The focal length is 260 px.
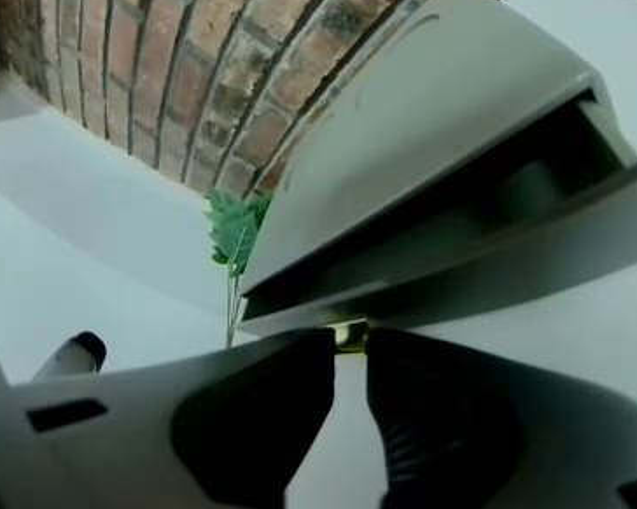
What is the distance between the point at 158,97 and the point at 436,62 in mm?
386

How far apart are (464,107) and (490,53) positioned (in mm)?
24

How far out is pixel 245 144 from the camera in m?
0.35

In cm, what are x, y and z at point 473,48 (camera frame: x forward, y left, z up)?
(6.8, -5.7, 7.4)

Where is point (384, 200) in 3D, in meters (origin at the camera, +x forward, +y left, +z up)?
(0.097, -0.025, 0.020)

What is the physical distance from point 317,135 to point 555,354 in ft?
0.71

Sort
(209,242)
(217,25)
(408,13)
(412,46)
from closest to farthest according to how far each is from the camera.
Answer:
1. (412,46)
2. (408,13)
3. (217,25)
4. (209,242)

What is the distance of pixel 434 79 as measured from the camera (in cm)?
8.4

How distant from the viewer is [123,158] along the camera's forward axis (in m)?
0.44

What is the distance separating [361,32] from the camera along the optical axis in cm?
19.1

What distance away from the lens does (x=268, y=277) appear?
0.17 m

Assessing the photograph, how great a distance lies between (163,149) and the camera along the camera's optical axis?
0.41 m

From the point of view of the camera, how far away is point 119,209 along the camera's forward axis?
431mm

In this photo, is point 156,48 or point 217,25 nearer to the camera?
point 217,25

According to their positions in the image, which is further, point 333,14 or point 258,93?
point 258,93

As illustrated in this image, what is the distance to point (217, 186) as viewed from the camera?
0.46 m

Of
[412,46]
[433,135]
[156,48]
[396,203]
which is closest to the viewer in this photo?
[433,135]

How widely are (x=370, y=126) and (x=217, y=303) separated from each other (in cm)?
44.8

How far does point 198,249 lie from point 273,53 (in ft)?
1.23

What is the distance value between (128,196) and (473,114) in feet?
1.83

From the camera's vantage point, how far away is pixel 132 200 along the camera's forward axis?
0.45 metres

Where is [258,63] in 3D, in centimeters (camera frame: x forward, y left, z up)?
(24.3, 7.3, 20.7)

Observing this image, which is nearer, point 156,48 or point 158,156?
point 156,48
